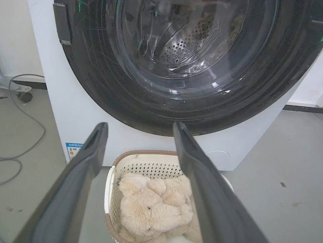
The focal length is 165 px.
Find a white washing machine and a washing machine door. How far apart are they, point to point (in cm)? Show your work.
White washing machine: at (71, 111), depth ≈ 42.2 cm
Washing machine door: at (91, 81), depth ≈ 33.8 cm
Offset in the image plane ≈ 9.8 cm
Depth offset = 42.2 - 33.8 = 8.4 cm
Distance = √(offset in the image plane² + depth offset²) = √(9.8² + 8.4²) = 12.9 cm
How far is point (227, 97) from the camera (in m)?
0.39
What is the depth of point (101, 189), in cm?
54.7
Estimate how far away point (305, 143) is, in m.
0.85
